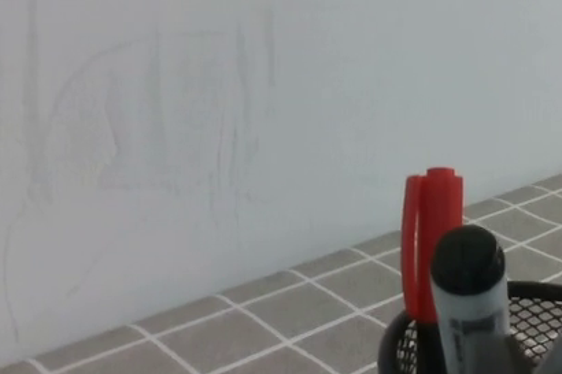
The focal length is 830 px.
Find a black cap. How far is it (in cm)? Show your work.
Position in the image: (466, 259)
Edge pixels: (432, 260), (503, 260)
Span in the image = 503 - 432 = 71 px
Real span ≈ 1.4 cm
Depth = focal length * real span / span in the image = 830 * 1.4 / 71 = 16.4 cm
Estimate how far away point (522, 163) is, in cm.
60.9
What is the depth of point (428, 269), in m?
0.21
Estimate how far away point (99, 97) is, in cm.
35.5
